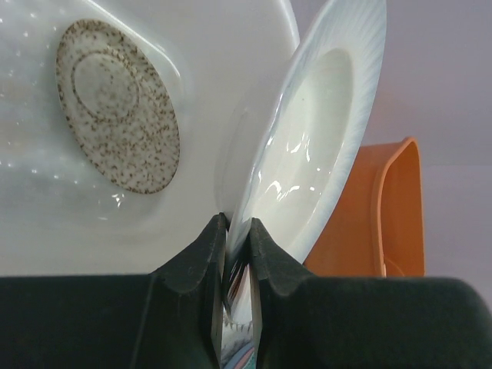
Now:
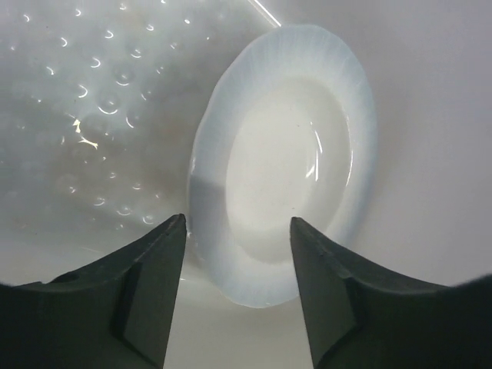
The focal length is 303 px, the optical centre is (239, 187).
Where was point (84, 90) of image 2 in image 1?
out of view
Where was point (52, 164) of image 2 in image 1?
out of view
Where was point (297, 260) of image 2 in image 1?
on the gripper
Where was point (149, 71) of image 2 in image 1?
out of view
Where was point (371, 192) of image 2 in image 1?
[200, 124]
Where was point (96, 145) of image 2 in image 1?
out of view
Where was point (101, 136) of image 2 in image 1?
out of view
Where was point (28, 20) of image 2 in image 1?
out of view
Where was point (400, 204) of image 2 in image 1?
[219, 126]
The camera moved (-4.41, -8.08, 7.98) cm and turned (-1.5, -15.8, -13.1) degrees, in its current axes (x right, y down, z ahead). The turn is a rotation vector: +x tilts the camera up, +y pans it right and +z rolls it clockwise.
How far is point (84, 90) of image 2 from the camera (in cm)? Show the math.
Match in image 1: out of view, so can't triangulate
Depth ~ 17.0 cm
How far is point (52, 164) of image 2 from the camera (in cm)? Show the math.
Match in image 1: out of view, so can't triangulate
Depth ~ 16.9 cm
